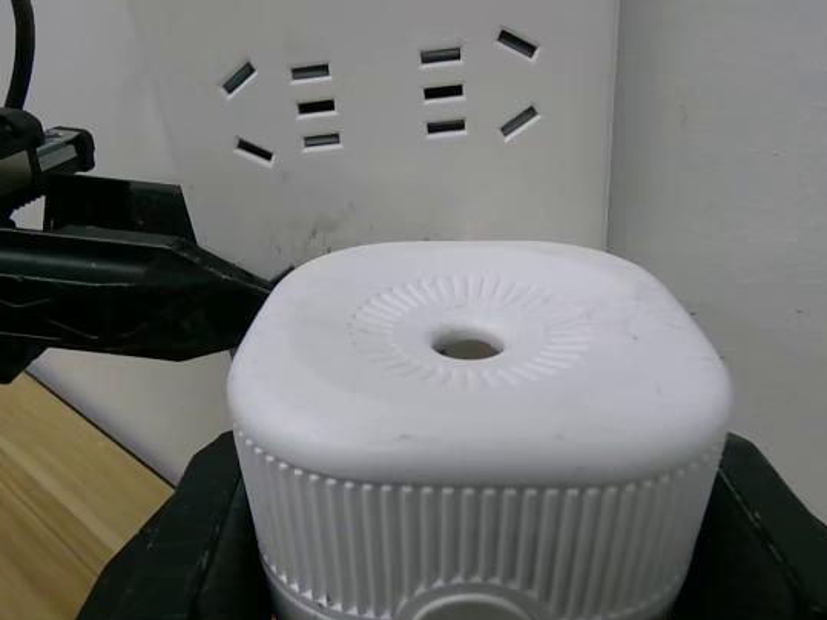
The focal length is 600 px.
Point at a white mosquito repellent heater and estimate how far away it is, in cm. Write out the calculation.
Position in the image: (482, 425)
Endpoints: (244, 479), (712, 479)
Size in the image = 712 - 244 = 468 px
True size ≈ 5.0 cm
Distance = focal length * true size / size in the image = 600 * 5.0 / 468 = 6.4 cm
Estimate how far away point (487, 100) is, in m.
0.106
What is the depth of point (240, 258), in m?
0.128
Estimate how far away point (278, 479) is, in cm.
6.1
